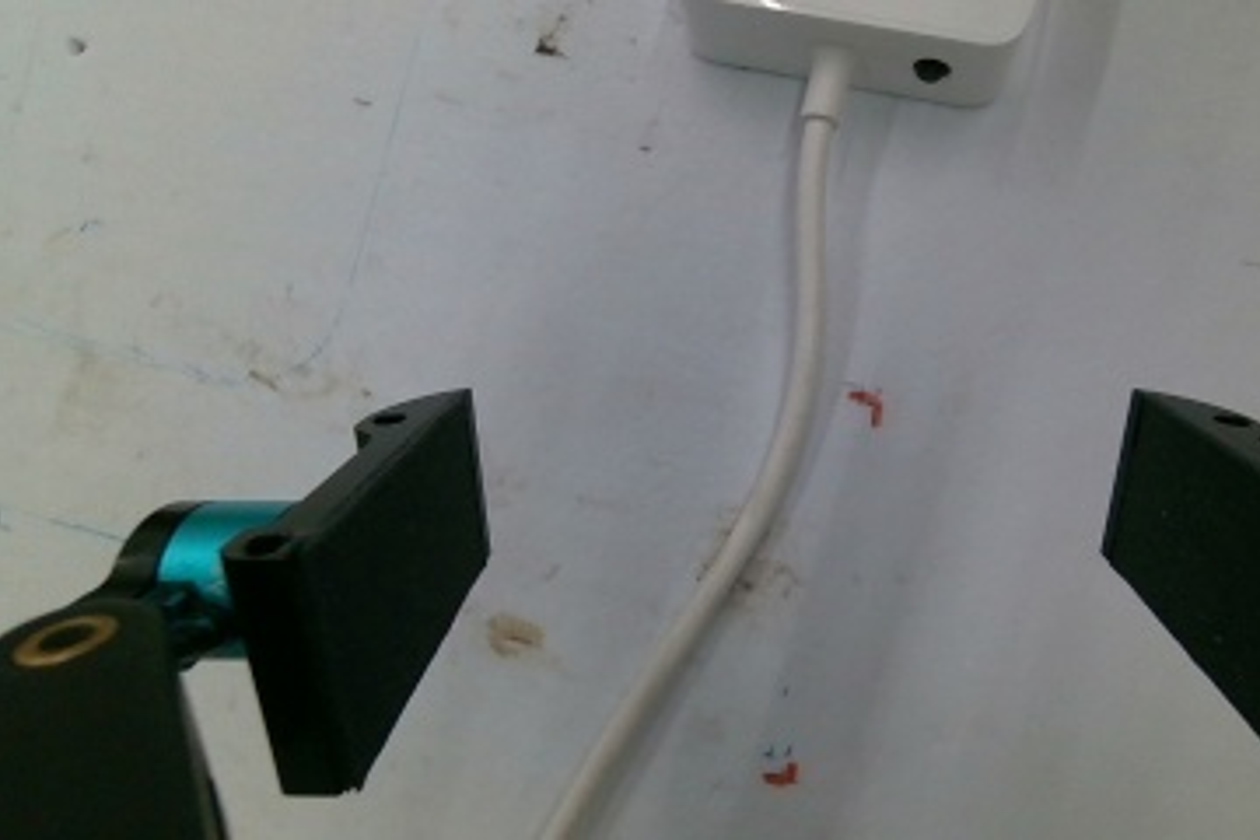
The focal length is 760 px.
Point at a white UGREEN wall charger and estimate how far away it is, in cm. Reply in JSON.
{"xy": [932, 47], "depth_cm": 17.5}
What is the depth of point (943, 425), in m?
0.192
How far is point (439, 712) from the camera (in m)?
0.204
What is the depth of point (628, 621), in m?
0.199
